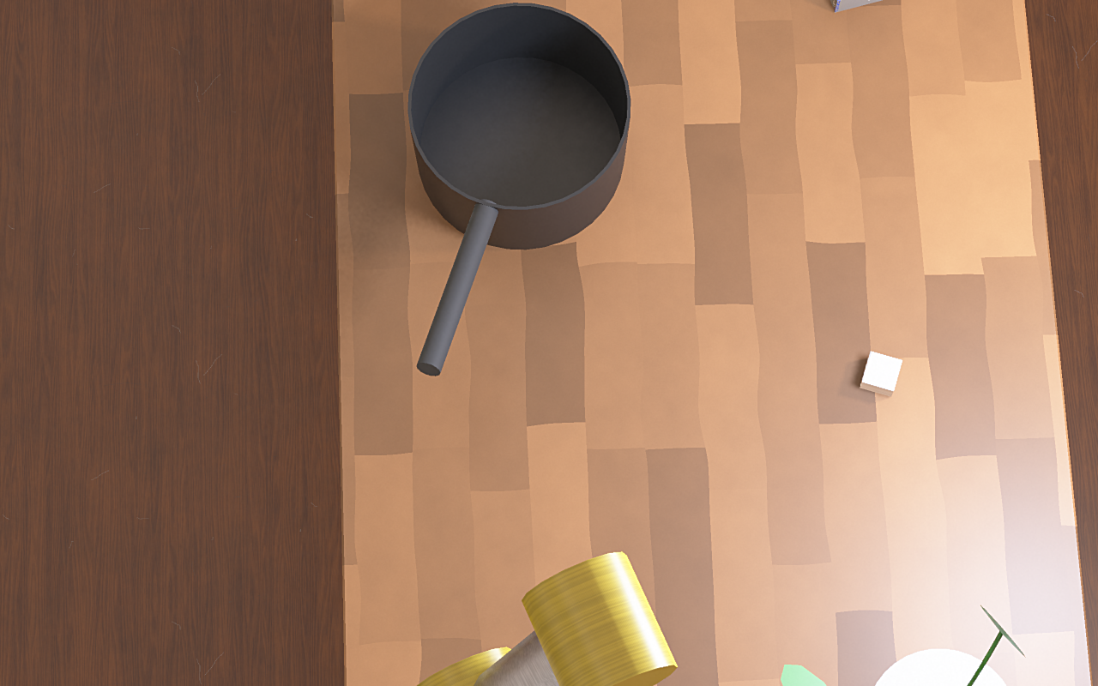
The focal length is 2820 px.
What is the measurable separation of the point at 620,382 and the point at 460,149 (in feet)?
0.884

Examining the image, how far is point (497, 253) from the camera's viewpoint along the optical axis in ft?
8.541

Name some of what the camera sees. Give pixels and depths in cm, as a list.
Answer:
- block (881, 374): 254.5 cm

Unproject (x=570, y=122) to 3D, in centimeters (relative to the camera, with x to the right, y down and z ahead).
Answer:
(2.0, -20.7, 263.8)

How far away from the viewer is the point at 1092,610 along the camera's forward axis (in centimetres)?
343.3

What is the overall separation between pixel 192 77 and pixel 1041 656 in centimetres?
158.8

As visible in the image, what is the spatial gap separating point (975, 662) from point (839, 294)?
1.290ft

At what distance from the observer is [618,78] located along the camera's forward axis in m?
2.558

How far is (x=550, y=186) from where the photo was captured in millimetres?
2619

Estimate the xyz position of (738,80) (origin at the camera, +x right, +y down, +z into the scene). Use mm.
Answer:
(178, -247, 2655)

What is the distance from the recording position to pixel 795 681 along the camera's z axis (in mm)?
2214

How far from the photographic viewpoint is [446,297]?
2451 mm

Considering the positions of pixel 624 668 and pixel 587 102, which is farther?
pixel 587 102

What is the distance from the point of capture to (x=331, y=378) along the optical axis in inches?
138.68

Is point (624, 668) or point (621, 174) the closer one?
point (624, 668)

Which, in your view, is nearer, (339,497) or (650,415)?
(650,415)

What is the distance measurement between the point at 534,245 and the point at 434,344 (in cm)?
20.9

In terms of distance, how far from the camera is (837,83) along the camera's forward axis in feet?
8.706
